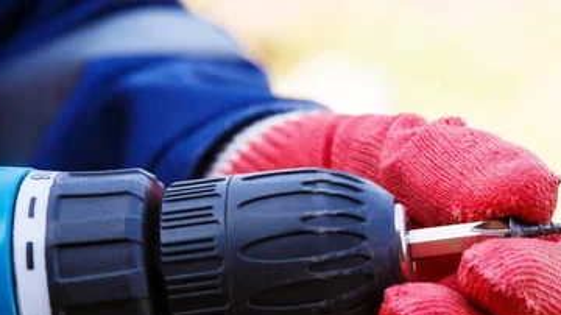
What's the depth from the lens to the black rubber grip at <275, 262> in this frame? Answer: 295 mm.
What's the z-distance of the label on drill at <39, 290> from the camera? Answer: 298 mm.
